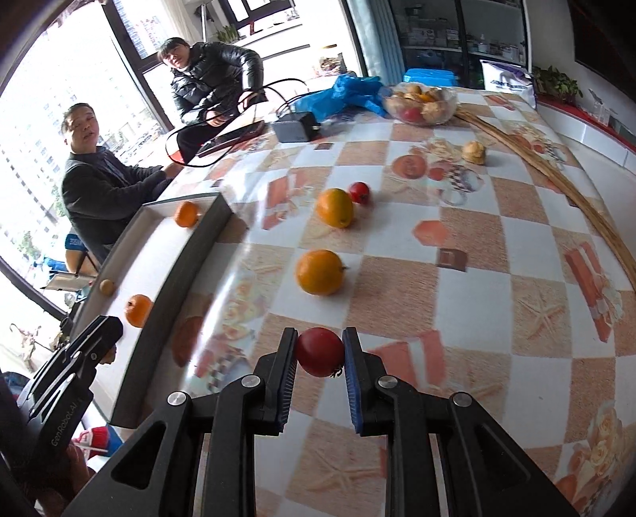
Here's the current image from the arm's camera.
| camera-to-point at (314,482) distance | 11.5cm |
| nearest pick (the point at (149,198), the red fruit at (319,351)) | the red fruit at (319,351) |
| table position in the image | (497,278) |
